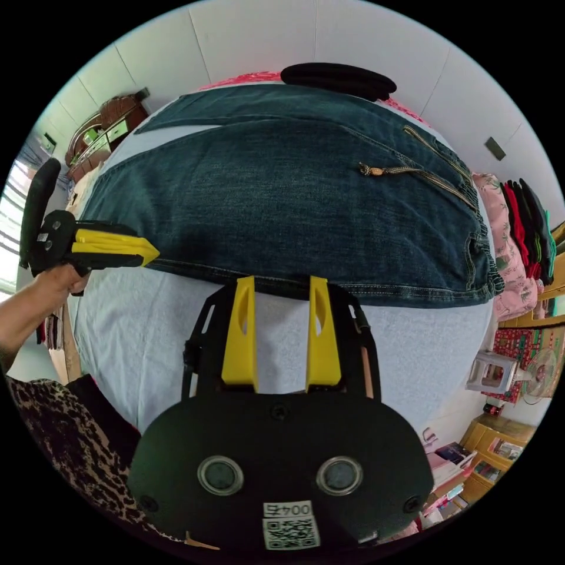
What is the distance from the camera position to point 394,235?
156 mm

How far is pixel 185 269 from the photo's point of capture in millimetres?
173

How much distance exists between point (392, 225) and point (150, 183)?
390mm

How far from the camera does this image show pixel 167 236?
183mm

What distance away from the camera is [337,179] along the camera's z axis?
17.5 centimetres

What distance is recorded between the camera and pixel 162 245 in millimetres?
183

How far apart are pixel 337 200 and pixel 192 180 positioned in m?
0.208

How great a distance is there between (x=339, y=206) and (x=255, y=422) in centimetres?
20.4

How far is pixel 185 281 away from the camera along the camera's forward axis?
0.177 metres

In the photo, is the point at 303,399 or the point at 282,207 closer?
the point at 303,399

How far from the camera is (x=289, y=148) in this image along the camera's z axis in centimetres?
18.6

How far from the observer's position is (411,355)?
0.476 ft

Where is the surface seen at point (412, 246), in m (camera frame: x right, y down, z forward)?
(0.155, -0.051, 0.152)

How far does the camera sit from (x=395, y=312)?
0.154 m

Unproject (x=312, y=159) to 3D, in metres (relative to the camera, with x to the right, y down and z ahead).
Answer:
(0.042, -0.181, 0.182)

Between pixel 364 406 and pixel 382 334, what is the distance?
134 mm

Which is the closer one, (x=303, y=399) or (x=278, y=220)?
(x=303, y=399)

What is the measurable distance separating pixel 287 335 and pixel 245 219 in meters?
0.136

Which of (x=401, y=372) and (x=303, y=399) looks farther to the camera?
(x=401, y=372)

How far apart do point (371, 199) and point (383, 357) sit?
0.185 metres

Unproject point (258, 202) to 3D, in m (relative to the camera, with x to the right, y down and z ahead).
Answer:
(-0.028, -0.103, 0.177)
